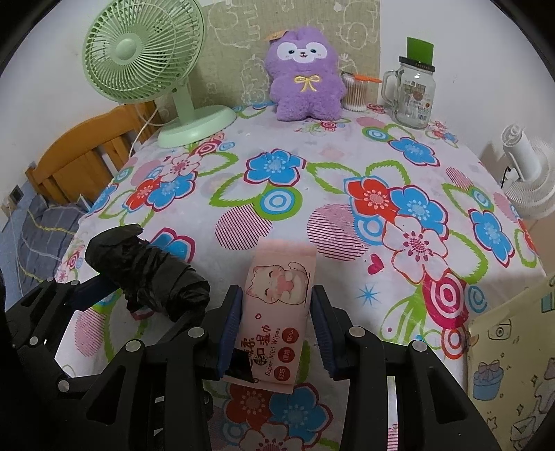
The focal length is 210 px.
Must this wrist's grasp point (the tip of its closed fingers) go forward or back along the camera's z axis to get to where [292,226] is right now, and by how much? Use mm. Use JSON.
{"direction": "forward", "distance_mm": 60}

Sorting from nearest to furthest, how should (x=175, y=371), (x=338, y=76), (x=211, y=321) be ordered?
(x=175, y=371) < (x=211, y=321) < (x=338, y=76)

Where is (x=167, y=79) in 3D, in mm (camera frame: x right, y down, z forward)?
(-162, -235, 223)

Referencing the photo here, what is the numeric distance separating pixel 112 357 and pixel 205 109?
463mm

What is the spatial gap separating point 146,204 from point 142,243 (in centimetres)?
12.8

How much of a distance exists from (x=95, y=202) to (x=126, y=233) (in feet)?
0.835

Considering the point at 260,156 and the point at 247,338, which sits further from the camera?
the point at 260,156

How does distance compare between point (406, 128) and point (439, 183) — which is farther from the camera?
point (406, 128)

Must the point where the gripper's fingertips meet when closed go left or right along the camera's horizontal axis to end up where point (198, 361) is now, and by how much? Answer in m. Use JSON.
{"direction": "left", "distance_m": 0.029}

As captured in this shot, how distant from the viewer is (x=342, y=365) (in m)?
0.063

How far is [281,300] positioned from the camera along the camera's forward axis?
0.371 feet

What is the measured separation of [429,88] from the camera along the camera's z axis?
237 mm

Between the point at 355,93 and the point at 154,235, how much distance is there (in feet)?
1.390

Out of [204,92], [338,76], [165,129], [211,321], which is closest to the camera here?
[211,321]

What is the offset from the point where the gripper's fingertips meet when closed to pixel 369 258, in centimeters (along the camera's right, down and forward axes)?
(7.4, -2.0, 3.1)

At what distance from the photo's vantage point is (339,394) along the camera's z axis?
0.103 m

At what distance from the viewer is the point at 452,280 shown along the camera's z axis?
0.442 feet

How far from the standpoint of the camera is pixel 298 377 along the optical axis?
0.114 metres

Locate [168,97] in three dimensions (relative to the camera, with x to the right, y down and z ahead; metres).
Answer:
(-0.274, -0.360, 0.411)

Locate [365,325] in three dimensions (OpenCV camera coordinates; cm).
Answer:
(6.2, 6.0, 12.9)

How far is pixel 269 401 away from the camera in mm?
106

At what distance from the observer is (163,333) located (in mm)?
139

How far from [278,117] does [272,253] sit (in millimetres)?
305

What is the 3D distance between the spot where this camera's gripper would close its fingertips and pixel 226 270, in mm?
57

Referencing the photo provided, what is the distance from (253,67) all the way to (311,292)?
48.4 centimetres

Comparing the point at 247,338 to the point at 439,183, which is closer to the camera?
the point at 247,338

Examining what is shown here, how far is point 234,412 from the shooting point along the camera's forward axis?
10.1 cm
